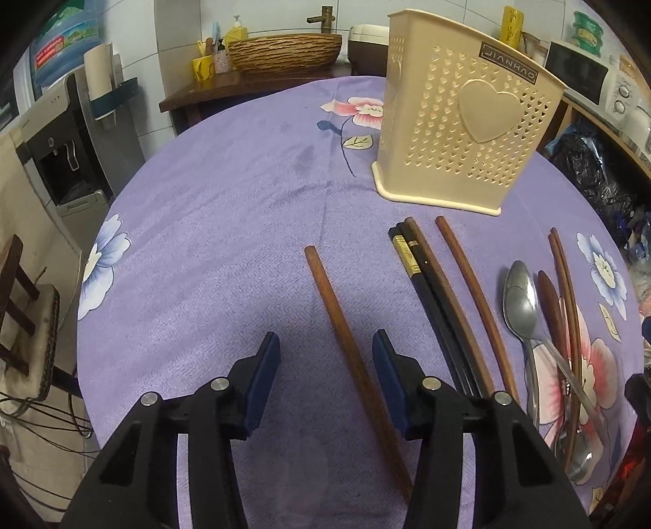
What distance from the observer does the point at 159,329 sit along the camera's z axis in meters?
0.123

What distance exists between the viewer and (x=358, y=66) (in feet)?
1.755

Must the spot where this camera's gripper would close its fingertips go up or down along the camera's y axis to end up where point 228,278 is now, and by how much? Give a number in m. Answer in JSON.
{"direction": "up", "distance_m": 0.032}

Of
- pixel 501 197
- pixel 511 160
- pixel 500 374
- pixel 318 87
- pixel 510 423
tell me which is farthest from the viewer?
pixel 318 87

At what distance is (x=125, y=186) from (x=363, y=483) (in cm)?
34.5

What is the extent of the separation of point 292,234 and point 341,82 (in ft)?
1.389

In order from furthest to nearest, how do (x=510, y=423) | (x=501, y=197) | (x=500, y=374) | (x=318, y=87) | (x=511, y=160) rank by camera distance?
(x=318, y=87) > (x=501, y=197) > (x=511, y=160) > (x=500, y=374) > (x=510, y=423)

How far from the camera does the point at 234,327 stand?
0.422ft

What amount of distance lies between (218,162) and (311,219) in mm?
136

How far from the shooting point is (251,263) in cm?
15.4

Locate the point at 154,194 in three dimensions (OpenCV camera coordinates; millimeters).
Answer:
(-171, -78, 197)

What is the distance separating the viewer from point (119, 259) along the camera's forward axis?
0.150m

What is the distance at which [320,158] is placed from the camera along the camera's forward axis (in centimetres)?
22.7

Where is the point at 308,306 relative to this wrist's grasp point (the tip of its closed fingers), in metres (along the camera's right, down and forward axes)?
(-0.010, -0.016, 0.008)

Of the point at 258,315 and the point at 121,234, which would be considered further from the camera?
the point at 121,234

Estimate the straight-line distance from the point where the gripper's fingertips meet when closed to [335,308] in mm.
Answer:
17

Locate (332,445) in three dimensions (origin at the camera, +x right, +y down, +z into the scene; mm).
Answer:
(3, 81, 97)

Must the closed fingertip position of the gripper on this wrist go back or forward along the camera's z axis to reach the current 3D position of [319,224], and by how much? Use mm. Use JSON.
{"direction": "forward", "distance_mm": 45}

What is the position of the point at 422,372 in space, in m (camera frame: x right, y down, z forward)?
(0.035, 0.037, 0.083)

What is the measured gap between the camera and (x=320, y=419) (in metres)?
0.104

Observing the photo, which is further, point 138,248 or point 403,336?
point 138,248

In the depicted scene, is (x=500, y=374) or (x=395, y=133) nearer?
(x=500, y=374)

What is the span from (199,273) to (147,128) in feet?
2.930

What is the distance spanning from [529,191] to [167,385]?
425 millimetres

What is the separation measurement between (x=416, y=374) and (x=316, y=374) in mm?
54

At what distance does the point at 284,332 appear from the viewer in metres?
0.129

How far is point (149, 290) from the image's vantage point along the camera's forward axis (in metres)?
0.137
